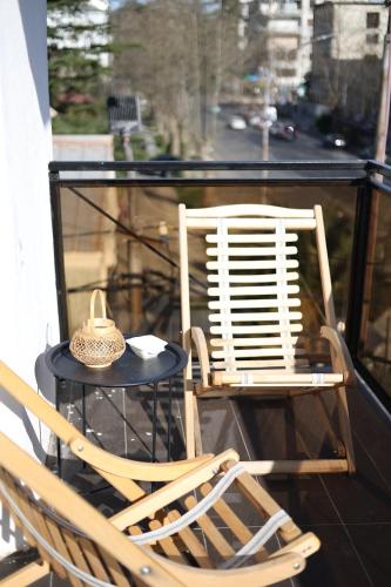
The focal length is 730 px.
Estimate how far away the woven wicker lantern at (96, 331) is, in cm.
256.4
